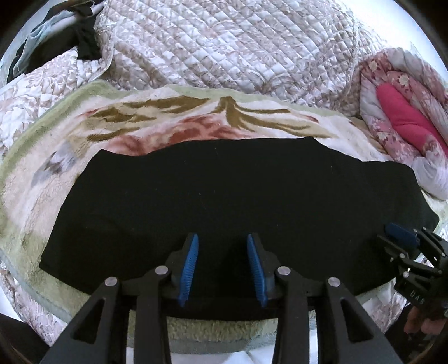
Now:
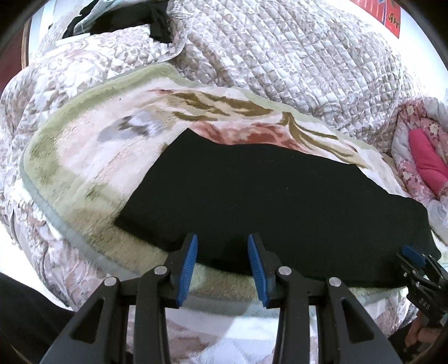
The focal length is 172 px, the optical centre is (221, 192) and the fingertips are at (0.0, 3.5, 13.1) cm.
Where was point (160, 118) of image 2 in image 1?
[75, 147]
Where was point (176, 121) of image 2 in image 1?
[90, 145]
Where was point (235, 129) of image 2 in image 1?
[159, 132]
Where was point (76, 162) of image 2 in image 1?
[17, 212]
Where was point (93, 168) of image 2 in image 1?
[24, 217]
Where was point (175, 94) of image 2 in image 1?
[94, 114]
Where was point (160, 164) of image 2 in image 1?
[69, 199]
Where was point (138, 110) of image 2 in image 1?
[63, 142]
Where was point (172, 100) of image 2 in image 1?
[89, 122]
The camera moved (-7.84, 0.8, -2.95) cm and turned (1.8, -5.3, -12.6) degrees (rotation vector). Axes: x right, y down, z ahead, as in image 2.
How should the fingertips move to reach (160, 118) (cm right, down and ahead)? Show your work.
In image 1: (75, 147)
Lens distortion: too large to triangulate
Estimated depth ≈ 21.0 cm
Right of the camera ≈ -8.3 cm
Down from the camera ≈ -10.2 cm
From the fingertips = (right, down, depth) - fingertips = (-8.3, -10.2, 21.0) - (0.0, 3.5, 13.1) = (-8.3, -13.7, 7.9) cm
Would the fingertips close on that exact spot? no
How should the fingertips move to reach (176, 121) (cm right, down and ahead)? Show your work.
In image 1: (90, 145)
Lens distortion: too large to triangulate
Estimated depth ≈ 22.3 cm
Right of the camera ≈ -6.3 cm
Down from the camera ≈ -10.1 cm
From the fingertips = (right, down, depth) - fingertips = (-6.3, -10.1, 22.3) - (0.0, 3.5, 13.1) = (-6.3, -13.6, 9.2) cm
Would the fingertips close on that exact spot? no
